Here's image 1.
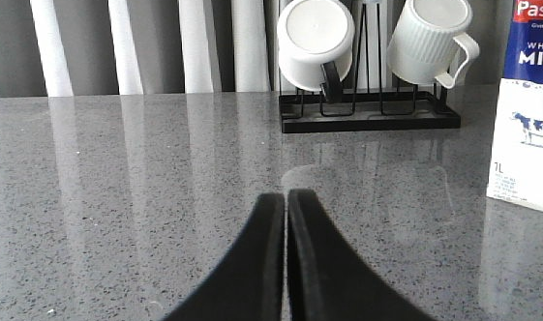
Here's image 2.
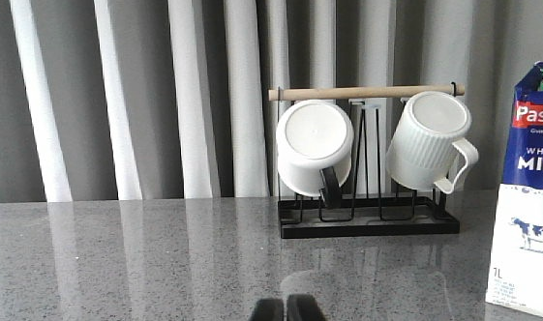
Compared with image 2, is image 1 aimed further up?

No.

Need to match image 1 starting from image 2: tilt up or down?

Down.

